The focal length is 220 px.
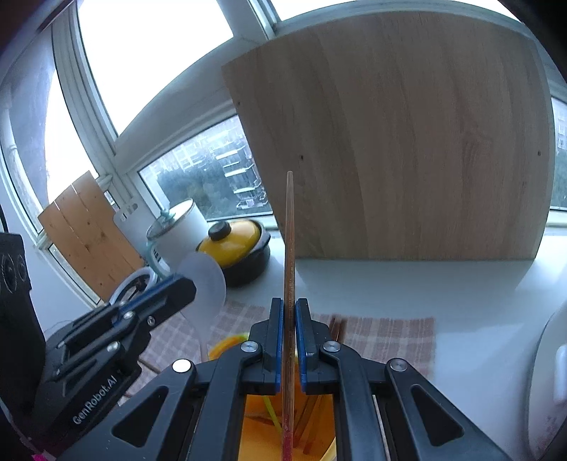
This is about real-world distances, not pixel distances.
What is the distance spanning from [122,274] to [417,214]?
34.16 inches

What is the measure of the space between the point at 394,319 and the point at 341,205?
0.647ft

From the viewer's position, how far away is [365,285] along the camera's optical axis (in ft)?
1.100

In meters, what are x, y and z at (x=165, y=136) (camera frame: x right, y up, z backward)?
(-0.292, 0.271, -0.425)

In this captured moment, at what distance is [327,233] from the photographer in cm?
39.0

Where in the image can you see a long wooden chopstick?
(290, 248)

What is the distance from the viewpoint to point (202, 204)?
26.40 inches

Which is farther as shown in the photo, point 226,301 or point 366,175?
point 226,301

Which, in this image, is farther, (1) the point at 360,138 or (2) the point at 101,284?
(2) the point at 101,284

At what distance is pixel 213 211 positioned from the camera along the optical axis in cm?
67.7

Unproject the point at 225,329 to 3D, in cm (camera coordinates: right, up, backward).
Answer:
(-10.8, -15.1, -36.8)

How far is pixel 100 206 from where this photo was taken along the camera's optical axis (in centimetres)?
53.5

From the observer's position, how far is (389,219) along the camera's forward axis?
0.325 meters

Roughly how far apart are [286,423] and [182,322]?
1.304ft

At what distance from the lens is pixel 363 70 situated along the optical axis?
19.9 centimetres

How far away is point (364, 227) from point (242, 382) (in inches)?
13.10

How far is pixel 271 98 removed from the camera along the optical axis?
0.886ft

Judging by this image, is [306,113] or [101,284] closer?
[306,113]
